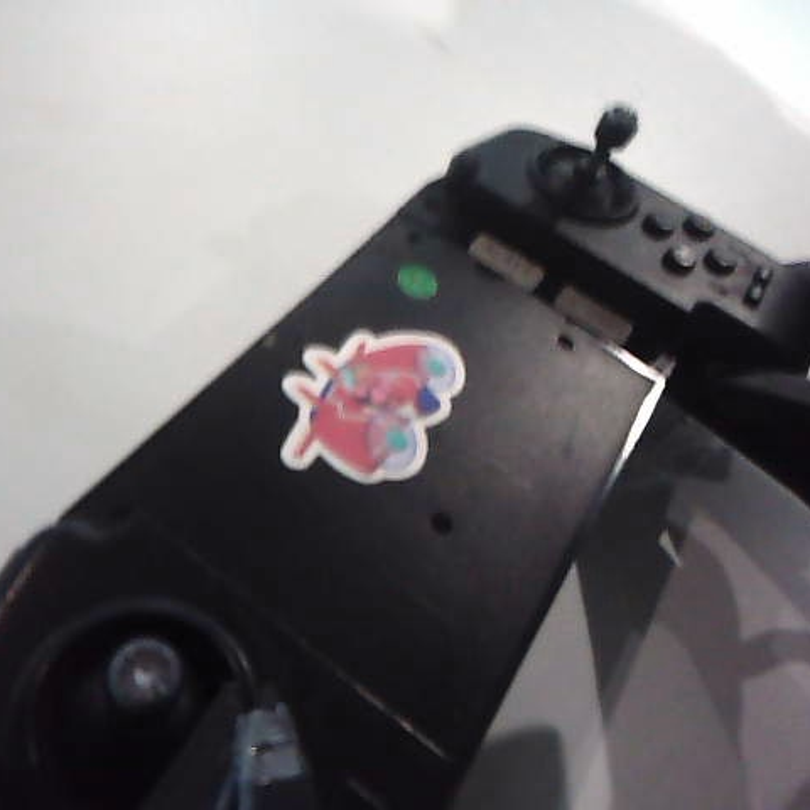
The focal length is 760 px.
**Question:** Is moving up or moving down in the wrist cam view what aims the gripper at the green light at x=415, y=279? Tell me briefly.
**Answer:** Shift up.

**Question:** how much further forward from fingertips to the green light at x=415, y=279
Tell me briefly.
**Answer:** About 11.9 centimeters, forward only.

**Question:** Teleop check — nudging the hand 6 centimeters forward, would it still be short of the reddish logo sticker? Reply YES or NO.
**Answer:** YES

**Question:** How far left or right of the fingertips is the reddish logo sticker? Tell me briefly.
**Answer:** Roughly 1.9 centimeters to the right.

**Question:** left or right of the jaws: the green light at x=415, y=279
Tell me briefly.
**Answer:** From what I can see, right.

